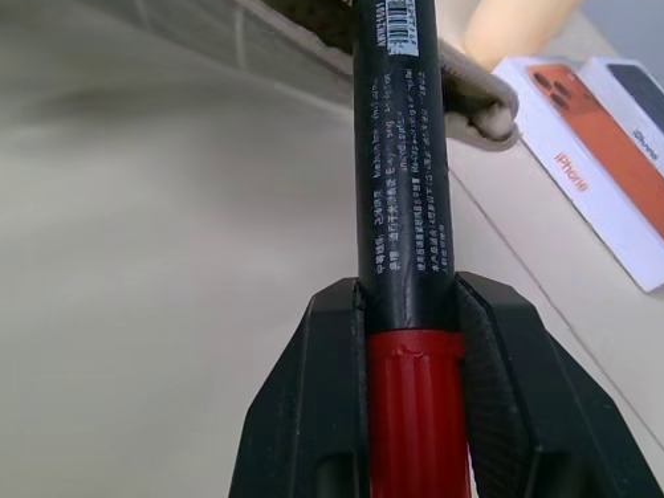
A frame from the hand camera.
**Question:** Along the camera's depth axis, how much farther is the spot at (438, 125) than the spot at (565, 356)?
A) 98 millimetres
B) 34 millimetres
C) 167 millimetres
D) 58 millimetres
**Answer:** B

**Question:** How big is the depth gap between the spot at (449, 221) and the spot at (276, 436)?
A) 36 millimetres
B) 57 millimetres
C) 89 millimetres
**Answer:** A

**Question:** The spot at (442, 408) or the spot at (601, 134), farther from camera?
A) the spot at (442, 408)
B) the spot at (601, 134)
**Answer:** B

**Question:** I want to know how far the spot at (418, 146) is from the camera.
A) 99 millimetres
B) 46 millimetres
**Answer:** A

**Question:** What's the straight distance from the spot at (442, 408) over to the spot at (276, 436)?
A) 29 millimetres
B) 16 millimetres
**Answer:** A

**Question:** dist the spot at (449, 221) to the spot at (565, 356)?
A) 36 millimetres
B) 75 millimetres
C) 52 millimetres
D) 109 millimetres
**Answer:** A

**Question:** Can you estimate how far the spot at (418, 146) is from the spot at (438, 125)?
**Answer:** 8 millimetres

